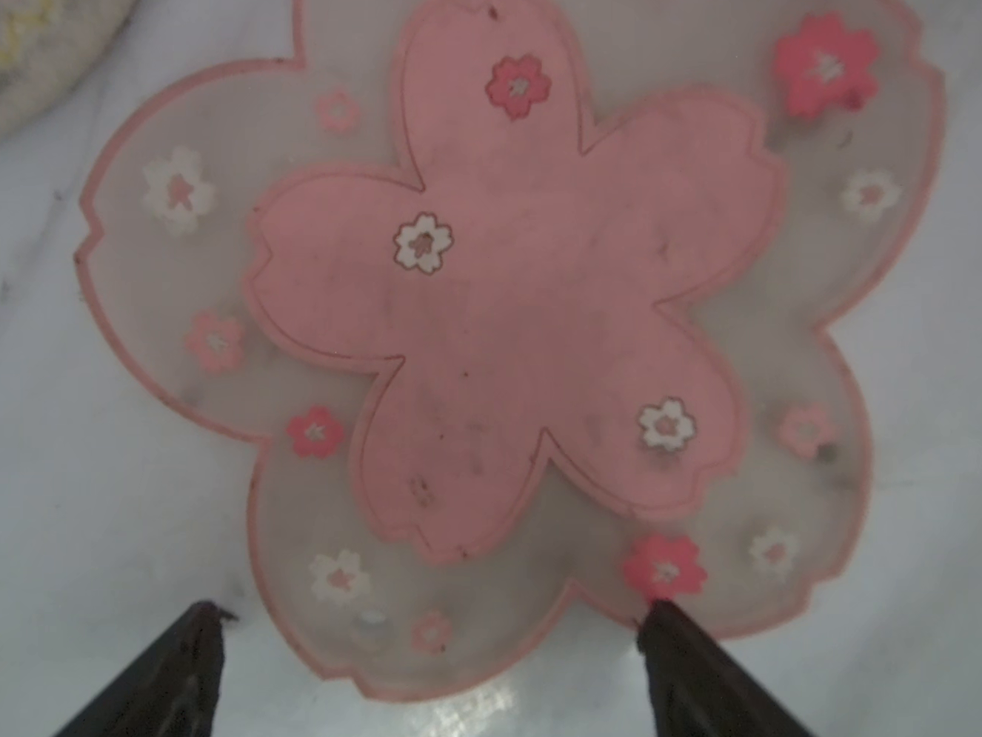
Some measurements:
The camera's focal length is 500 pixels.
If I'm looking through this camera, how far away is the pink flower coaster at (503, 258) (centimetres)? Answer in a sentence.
The camera is 9.6cm from the pink flower coaster at (503, 258).
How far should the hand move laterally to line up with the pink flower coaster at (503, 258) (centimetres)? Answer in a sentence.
It comes to 1.6cm to the right.
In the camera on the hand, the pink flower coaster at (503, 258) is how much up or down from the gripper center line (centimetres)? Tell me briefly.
5.9cm up in the wrist view.
